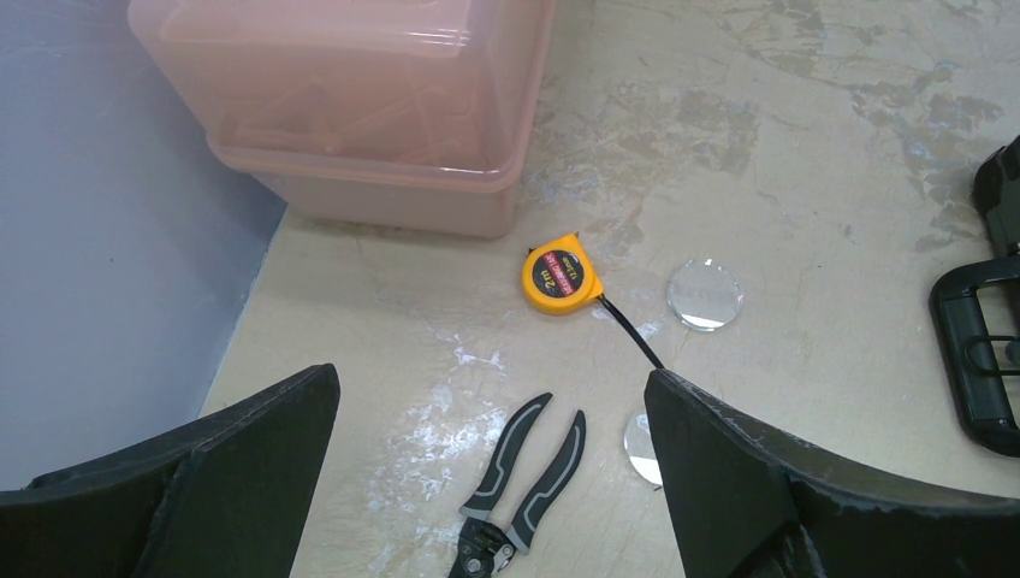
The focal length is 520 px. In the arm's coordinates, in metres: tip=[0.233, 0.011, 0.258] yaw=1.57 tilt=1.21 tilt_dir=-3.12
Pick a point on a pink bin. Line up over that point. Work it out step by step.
Pink bin: at (359, 99)
Going straight down, the gripper lands at: (527, 448)
Gap right in the picture ~ -0.085 m
Gap up in the picture ~ 0.172 m
Picture right, in the arm's axes = (cos(yaw), sin(yaw)) = (cos(1.57), sin(1.57)) = (0.001, 1.000)
Picture up, in the arm's axes = (-sin(yaw), cos(yaw)) = (-1.000, 0.001)
Move = gap right * picture right + gap up * picture up = -0.085 * (0.001, 1.000) + 0.172 * (-1.000, 0.001) = (-0.172, -0.085) m
New position = tip + move = (0.233, 0.011) + (-0.172, -0.085) = (0.061, -0.074) m
Distance to move = sqrt((-0.172)**2 + (-0.085)**2) = 0.192 m
Lined up before the move (within 0.02 m)? 0.192 >= 0.02, so no
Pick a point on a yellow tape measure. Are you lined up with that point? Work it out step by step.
Yellow tape measure: at (561, 282)
Going straight down, the gripper lands at: (527, 448)
Gap right in the picture ~ 0.028 m
Gap up in the picture ~ 0.122 m
Picture right, in the arm's axes = (cos(yaw), sin(yaw)) = (cos(1.57), sin(1.57)) = (0.001, 1.000)
Picture up, in the arm's axes = (-sin(yaw), cos(yaw)) = (-1.000, 0.001)
Move = gap right * picture right + gap up * picture up = 0.028 * (0.001, 1.000) + 0.122 * (-1.000, 0.001) = (-0.122, 0.028) m
New position = tip + move = (0.233, 0.011) + (-0.122, 0.028) = (0.111, 0.039) m
Distance to move = sqrt((-0.122)**2 + 0.028**2) = 0.125 m
Lined up (within 0.02 m)? 0.125 >= 0.02, so no
